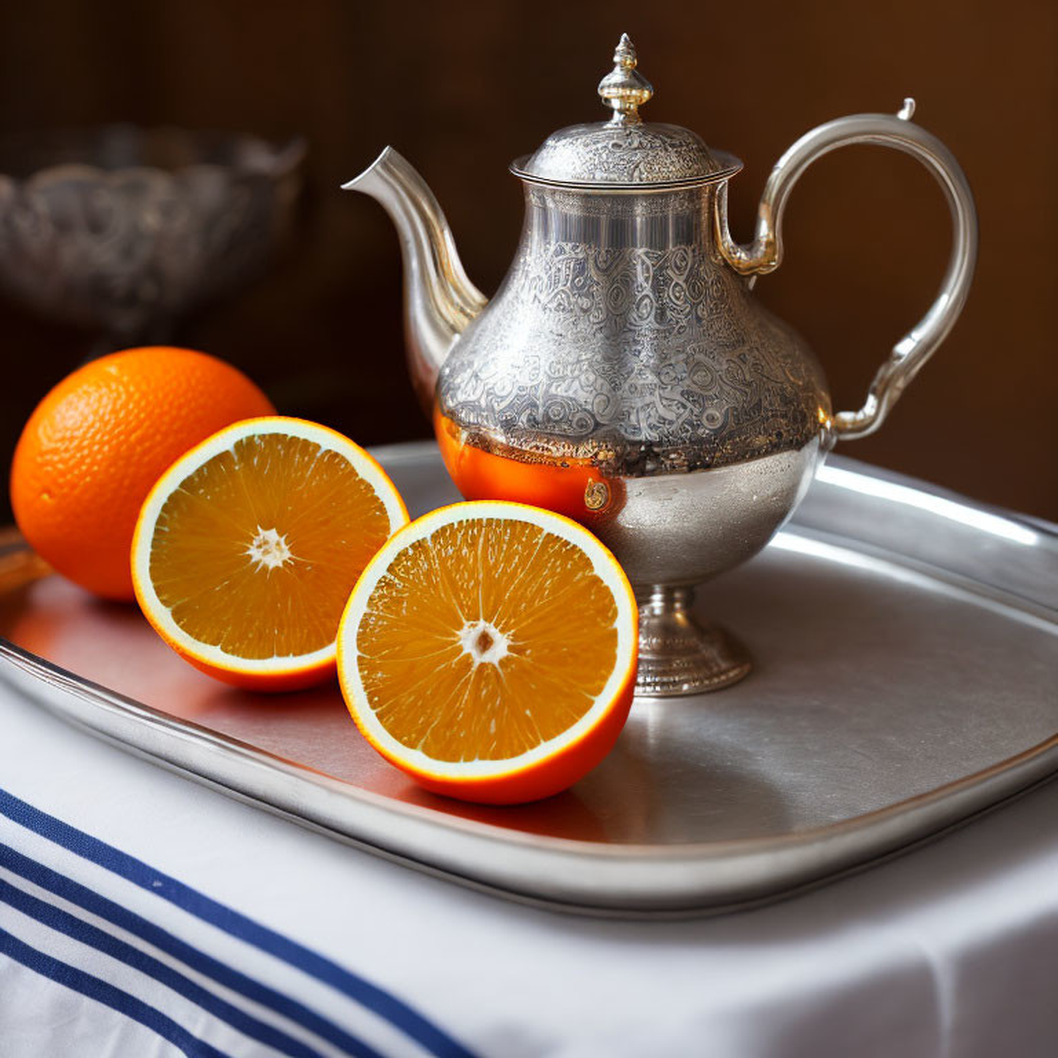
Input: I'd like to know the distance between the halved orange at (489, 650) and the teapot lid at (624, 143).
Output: 14.5 centimetres
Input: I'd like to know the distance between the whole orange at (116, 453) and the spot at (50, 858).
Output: 13.6 centimetres
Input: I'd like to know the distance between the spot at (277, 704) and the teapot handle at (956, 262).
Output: 22.9 centimetres
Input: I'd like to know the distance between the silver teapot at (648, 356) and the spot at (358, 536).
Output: 9.7 centimetres
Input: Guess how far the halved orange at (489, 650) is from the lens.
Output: 52.2 centimetres
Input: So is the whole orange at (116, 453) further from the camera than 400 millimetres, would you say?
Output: yes
